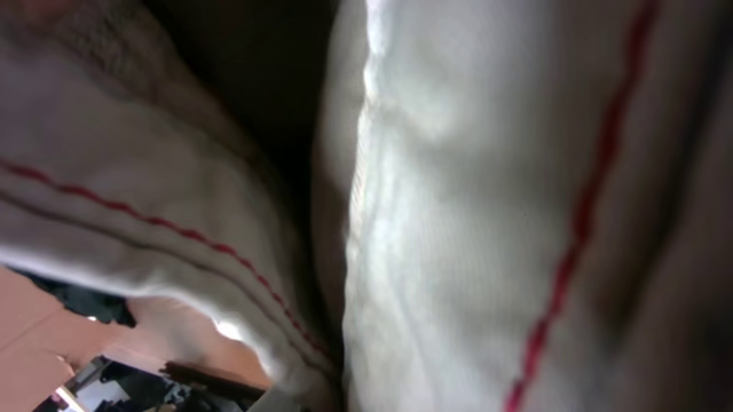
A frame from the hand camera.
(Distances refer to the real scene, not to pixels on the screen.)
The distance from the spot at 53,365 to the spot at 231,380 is 26 inches.
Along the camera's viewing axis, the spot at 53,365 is 35 inches out.
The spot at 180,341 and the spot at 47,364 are 22 inches apart.
